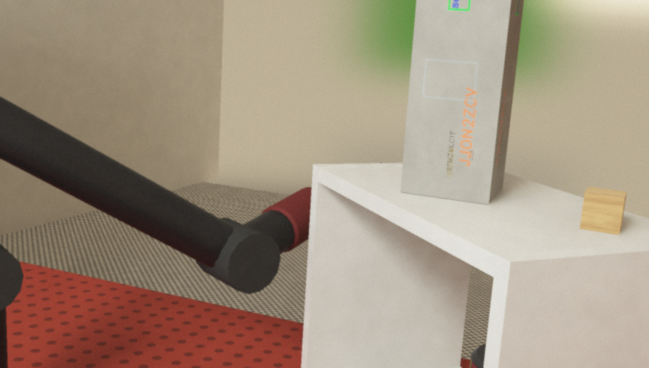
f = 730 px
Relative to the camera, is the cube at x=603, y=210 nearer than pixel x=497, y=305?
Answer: no
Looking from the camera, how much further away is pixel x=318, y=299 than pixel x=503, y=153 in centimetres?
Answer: It's 11.1 cm deeper.
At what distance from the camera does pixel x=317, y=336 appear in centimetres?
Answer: Roughly 77.3 cm.
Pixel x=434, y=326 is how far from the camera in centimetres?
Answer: I'd estimate 83.0 cm.
